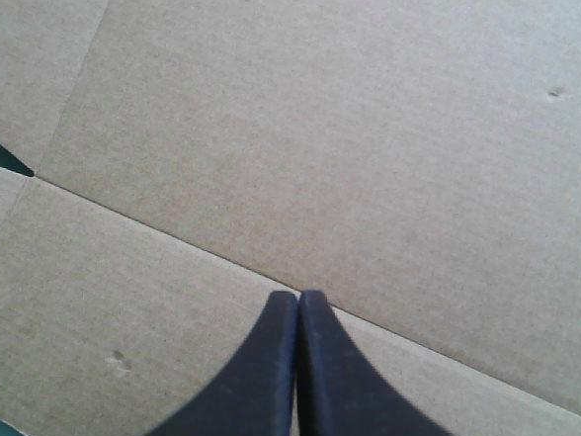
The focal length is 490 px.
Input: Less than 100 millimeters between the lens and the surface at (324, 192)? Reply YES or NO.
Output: NO
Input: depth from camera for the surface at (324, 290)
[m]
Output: 0.235 meters
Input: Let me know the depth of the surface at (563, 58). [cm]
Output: 26.8 centimeters
